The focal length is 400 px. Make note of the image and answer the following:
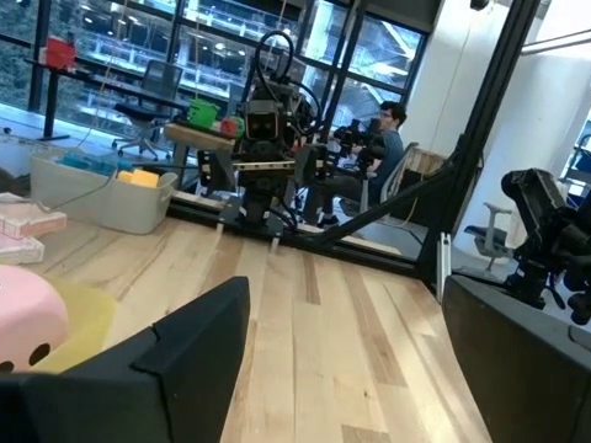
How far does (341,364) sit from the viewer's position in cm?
44.4

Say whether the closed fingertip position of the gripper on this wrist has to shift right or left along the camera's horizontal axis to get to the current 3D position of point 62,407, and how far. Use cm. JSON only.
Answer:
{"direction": "left", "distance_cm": 3.8}

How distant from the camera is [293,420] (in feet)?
1.134

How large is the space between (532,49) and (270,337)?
4.598m

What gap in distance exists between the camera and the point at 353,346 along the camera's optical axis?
489mm

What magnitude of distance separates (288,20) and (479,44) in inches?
80.59

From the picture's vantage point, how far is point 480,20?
4117 mm

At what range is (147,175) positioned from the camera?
663mm

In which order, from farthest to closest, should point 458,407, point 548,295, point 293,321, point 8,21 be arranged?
point 8,21
point 548,295
point 293,321
point 458,407

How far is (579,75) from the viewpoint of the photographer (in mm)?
3868

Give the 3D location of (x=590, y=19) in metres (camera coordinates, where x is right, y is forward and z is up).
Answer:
(2.811, 3.637, 1.933)

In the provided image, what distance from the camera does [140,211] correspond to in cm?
62.6

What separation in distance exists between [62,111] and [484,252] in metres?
4.575

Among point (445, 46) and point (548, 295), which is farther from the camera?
point (445, 46)

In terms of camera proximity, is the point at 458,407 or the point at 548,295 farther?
the point at 548,295

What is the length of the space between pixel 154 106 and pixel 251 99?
4176 mm

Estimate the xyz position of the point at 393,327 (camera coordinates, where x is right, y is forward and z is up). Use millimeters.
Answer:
(141, 563, -153)

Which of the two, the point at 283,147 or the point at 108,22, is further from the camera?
the point at 108,22

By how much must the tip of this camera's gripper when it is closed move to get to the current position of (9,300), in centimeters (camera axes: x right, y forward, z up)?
(-20.8, 16.6, -3.3)

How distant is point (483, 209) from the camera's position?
153.23 inches

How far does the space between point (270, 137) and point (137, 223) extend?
24.9cm

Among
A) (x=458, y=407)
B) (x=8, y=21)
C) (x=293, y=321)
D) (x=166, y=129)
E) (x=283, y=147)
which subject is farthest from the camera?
(x=8, y=21)

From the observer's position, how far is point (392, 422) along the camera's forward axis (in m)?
0.374

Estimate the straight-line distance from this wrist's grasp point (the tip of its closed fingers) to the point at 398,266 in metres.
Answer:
0.717

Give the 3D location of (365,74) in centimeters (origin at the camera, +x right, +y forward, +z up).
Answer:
(77.1, 437.9, 162.5)

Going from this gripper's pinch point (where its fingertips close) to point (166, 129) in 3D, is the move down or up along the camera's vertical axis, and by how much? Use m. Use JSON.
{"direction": "up", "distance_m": 0.469}

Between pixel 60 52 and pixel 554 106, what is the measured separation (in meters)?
5.018
